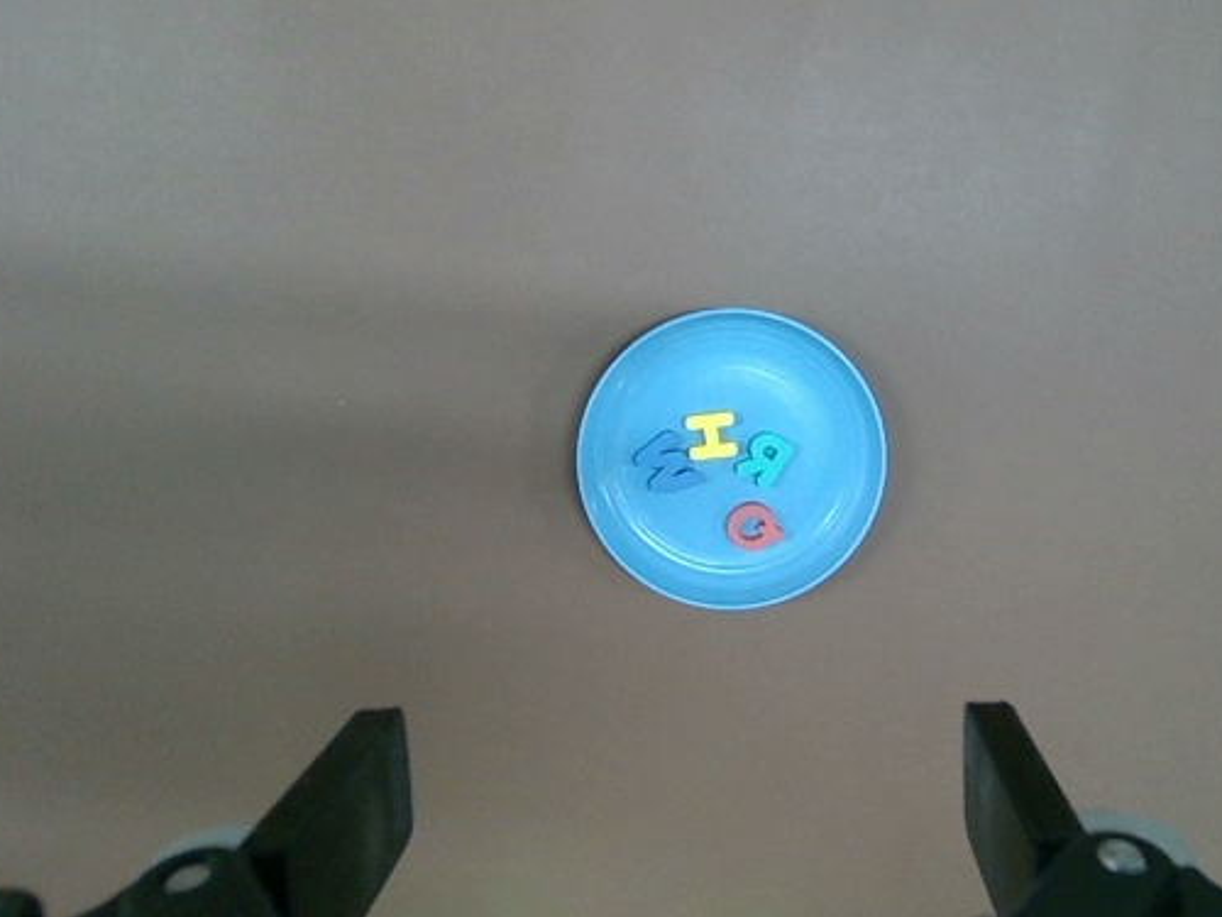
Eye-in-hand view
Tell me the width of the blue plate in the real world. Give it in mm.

196 millimetres.

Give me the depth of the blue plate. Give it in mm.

615 millimetres.

